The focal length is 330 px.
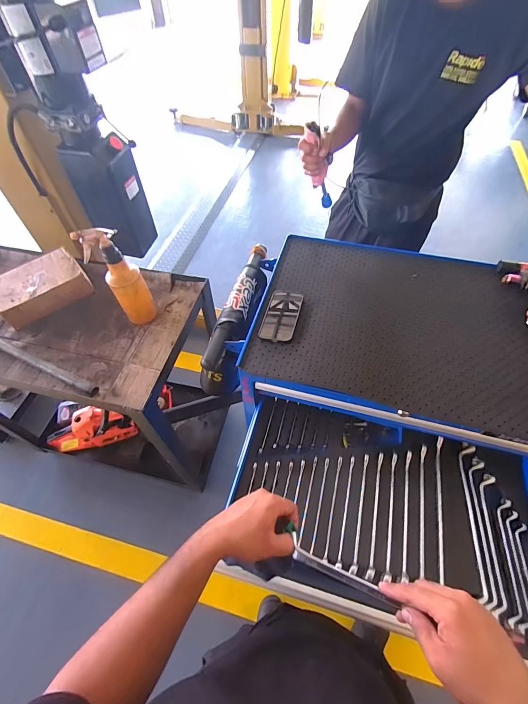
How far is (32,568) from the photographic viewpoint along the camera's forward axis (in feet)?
4.176

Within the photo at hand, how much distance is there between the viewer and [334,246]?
88.7 centimetres

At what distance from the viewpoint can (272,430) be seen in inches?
29.89

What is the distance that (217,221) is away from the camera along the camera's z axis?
270.0 cm

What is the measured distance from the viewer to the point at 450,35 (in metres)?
0.824

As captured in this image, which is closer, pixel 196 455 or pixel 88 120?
pixel 88 120

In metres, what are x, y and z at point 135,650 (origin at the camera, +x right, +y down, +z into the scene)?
(-0.139, 0.323, 0.356)

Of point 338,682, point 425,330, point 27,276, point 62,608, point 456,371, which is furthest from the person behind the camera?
point 62,608

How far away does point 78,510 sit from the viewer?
60.92 inches

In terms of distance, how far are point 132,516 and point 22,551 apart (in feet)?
1.362

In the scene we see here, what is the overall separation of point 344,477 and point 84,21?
130.6 cm

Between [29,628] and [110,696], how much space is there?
1245 millimetres

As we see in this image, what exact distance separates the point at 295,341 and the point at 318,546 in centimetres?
40.0

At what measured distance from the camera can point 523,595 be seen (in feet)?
1.870

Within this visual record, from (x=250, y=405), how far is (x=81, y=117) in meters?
1.034

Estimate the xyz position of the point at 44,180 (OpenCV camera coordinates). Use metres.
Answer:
(-0.782, -0.612, 1.171)

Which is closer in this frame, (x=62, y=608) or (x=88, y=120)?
(x=88, y=120)

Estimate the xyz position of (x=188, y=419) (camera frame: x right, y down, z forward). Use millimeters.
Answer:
(-362, 323, 1575)

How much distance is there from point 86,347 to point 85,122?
71.8 cm

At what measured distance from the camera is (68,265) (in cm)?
96.5

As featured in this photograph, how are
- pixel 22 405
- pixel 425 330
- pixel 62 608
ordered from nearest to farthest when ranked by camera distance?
pixel 425 330 < pixel 62 608 < pixel 22 405

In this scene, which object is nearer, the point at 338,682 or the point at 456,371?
the point at 338,682

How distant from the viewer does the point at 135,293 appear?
865 millimetres
